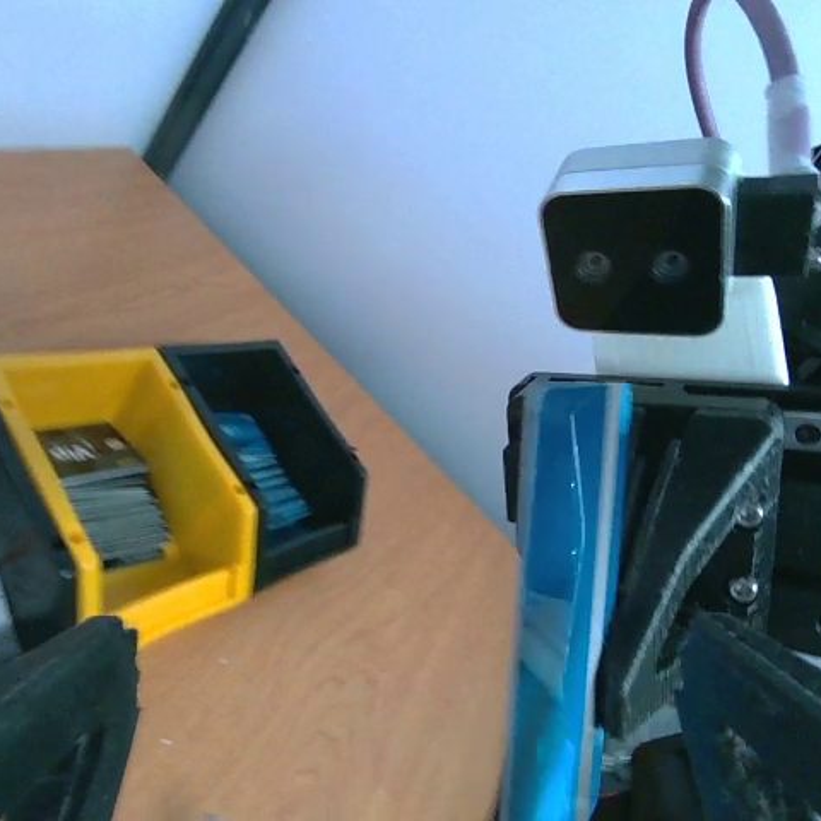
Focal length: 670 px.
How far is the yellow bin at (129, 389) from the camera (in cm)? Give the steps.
Physical span ≈ 18.1 cm
Edge pixels: (84, 353), (190, 621)
Apparent span = √((190 − 84)² + (621 − 353)²) = 288 px
Distance from the camera = focal length × physical span ÷ apparent span = 670 × 18.1 ÷ 288 = 42.1 cm
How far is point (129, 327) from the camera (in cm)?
57.8
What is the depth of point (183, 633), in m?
0.434
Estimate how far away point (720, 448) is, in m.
0.152
